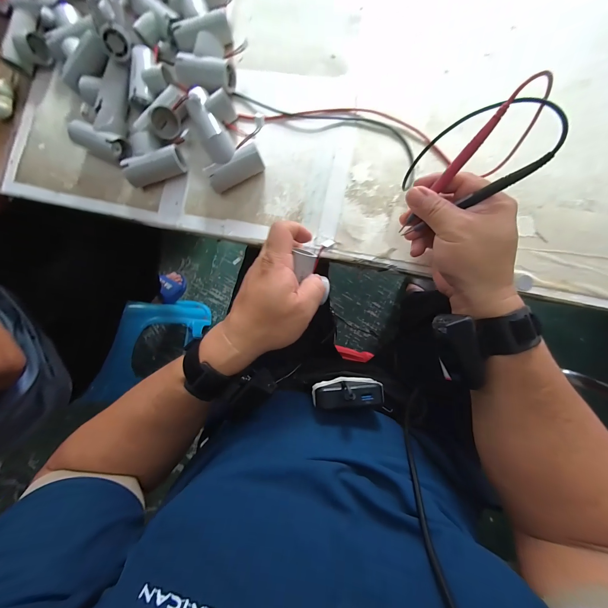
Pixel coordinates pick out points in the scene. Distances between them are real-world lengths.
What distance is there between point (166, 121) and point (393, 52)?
1.043 ft

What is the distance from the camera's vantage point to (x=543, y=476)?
0.728 ft

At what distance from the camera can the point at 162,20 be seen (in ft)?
1.17

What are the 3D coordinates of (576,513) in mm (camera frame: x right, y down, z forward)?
(213, 164, 206)

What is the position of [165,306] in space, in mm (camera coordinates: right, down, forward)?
(-479, 10, 912)

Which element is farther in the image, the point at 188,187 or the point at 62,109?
the point at 62,109

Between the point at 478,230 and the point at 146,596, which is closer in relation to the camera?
the point at 146,596

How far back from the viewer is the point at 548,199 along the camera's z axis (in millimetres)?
310

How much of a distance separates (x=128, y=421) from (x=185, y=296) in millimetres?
940

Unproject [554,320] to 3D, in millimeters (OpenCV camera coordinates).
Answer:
(922, 61, 973)

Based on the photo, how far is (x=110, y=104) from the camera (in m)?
0.35

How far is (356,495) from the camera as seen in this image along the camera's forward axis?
220mm

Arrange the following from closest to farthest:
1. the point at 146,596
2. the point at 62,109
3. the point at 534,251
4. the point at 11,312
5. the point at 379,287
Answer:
the point at 146,596, the point at 534,251, the point at 62,109, the point at 11,312, the point at 379,287

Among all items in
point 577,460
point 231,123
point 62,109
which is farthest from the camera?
point 62,109

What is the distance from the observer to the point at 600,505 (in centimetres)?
20.3

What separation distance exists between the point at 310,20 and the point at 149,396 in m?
0.53

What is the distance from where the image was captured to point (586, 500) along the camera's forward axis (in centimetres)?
20.5

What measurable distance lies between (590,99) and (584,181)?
3.92 inches

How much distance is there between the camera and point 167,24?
35.6 centimetres

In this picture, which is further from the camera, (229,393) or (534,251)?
(534,251)

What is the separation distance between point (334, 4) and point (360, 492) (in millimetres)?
594

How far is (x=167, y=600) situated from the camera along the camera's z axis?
0.14m

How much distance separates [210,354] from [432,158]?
349 millimetres
